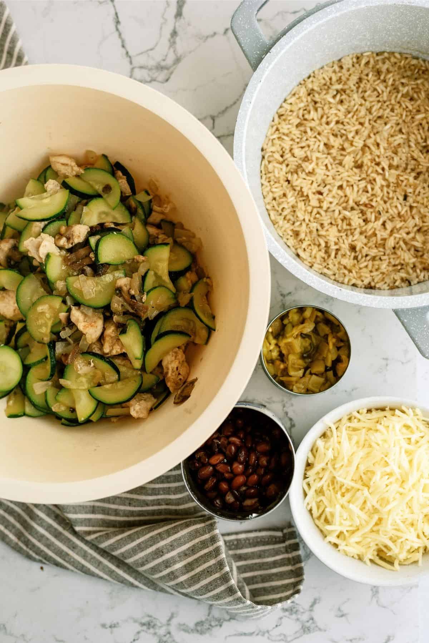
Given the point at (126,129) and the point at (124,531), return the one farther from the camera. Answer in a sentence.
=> When the point at (126,129) and the point at (124,531) are compared by camera distance, the farther is the point at (124,531).
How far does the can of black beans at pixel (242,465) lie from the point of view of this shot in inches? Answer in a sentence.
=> The can of black beans at pixel (242,465) sits 20.5 in from the camera.
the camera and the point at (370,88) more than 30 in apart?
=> no
